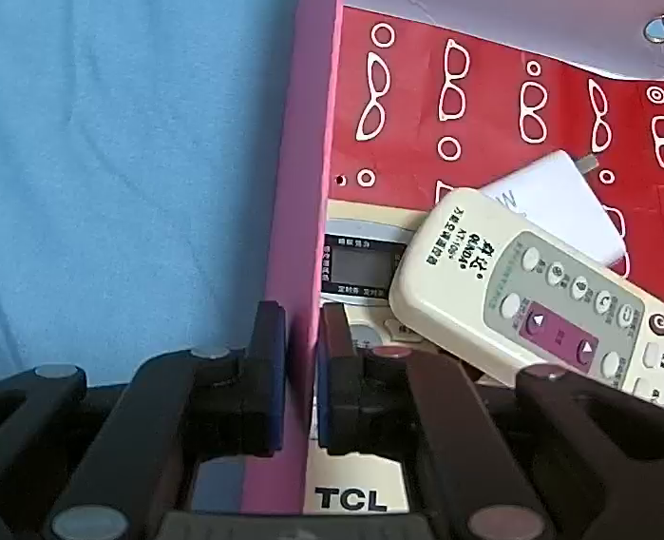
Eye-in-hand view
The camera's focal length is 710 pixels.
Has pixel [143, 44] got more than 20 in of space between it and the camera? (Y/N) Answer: N.
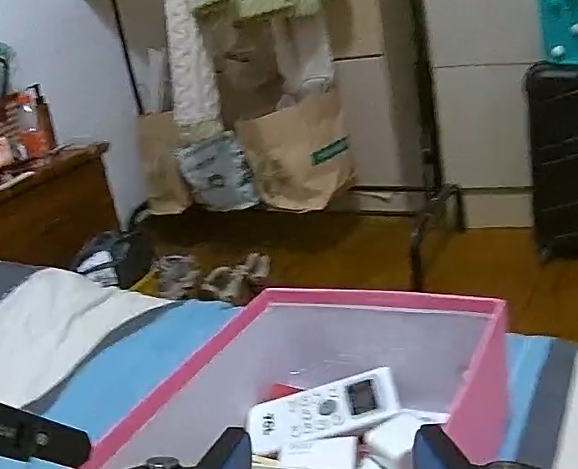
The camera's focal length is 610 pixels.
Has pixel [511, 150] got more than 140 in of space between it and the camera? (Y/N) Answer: N.
